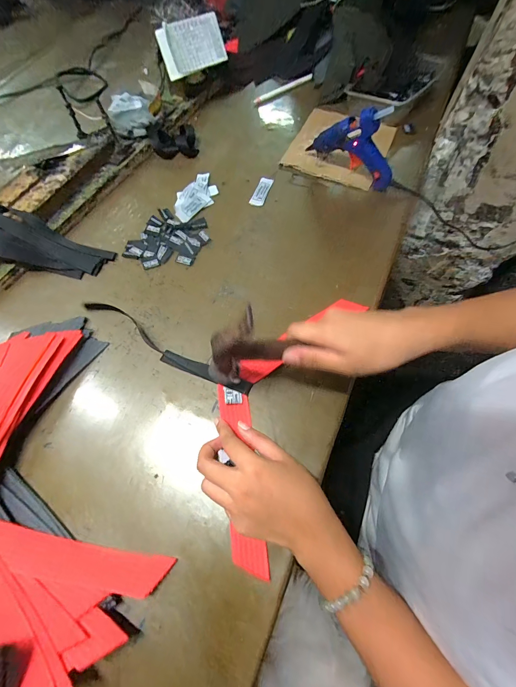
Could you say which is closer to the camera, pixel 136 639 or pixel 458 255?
pixel 136 639

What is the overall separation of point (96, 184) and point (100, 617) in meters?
0.553

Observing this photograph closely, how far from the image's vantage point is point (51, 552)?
26.8cm

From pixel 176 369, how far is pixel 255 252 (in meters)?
0.204

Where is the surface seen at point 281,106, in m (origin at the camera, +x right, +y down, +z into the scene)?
(0.046, -0.463, 0.604)

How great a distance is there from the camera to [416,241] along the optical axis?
0.610 meters

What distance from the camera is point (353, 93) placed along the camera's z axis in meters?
0.546

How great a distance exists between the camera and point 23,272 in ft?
1.403

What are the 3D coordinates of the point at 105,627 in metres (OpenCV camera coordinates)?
(-0.124, 0.232, 0.239)

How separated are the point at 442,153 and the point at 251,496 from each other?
2.011 feet

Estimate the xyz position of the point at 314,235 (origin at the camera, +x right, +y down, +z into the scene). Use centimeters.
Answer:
(8.2, -15.9, 45.2)

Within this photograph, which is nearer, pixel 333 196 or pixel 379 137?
pixel 333 196

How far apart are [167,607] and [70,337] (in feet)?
0.978

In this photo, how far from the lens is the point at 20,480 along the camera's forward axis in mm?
306

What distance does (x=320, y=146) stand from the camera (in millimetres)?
482

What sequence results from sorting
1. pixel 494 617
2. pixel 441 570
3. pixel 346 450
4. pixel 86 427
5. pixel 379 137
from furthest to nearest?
pixel 379 137 → pixel 346 450 → pixel 86 427 → pixel 441 570 → pixel 494 617

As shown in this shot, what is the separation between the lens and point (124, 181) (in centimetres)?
50.7

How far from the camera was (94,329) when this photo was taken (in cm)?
38.4

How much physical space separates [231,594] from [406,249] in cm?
64.4

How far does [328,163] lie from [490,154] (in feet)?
0.737

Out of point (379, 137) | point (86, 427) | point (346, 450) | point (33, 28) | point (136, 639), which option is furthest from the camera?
point (33, 28)

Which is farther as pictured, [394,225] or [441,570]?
[394,225]

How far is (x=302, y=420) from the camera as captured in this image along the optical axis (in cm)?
33.5
